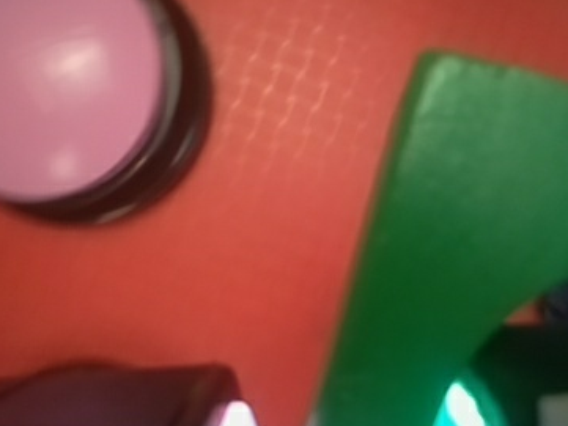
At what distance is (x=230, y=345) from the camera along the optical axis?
176 mm

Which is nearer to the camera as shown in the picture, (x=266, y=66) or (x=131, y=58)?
(x=131, y=58)

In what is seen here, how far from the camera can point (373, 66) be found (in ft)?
0.55

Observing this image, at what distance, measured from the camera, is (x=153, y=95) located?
5.54 inches

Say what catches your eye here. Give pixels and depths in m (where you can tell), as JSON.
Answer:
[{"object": "block", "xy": [493, 274]}, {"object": "pink button", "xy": [32, 69], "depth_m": 0.141}]

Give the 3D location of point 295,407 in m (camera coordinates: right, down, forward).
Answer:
(0.003, 0.066, 0.176)

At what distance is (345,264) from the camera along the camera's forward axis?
0.564 feet

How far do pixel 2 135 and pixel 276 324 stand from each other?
0.10 m

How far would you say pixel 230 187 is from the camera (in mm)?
173

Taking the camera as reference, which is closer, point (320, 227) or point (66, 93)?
point (66, 93)

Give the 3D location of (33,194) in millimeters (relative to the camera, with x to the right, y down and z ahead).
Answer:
(-67, -5, 144)

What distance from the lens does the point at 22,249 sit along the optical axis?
178mm

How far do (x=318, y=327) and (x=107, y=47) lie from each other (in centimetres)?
10.5

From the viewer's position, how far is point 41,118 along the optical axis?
142mm

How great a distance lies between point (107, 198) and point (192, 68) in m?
0.05

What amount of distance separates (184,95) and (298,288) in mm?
71

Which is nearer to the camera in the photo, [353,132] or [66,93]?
[66,93]

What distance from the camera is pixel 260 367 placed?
176 mm
